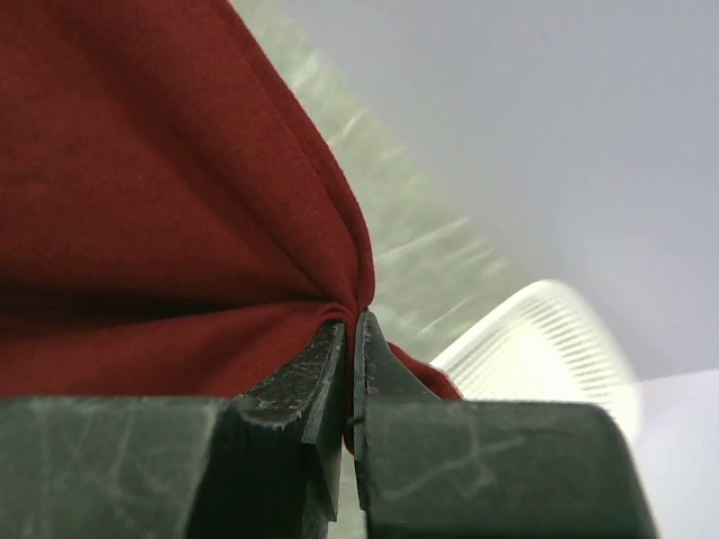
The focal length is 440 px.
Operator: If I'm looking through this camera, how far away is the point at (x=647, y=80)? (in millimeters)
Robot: 452 mm.
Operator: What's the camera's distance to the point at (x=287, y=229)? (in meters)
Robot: Maybe 0.139 m.
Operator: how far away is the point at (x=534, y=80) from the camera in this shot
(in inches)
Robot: Maybe 20.8 in.
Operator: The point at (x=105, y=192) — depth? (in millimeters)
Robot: Depth: 156 mm.
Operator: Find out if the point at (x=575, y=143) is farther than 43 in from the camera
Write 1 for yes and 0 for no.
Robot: 0
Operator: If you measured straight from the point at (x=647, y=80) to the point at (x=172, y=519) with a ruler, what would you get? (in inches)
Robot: Around 22.1 in.
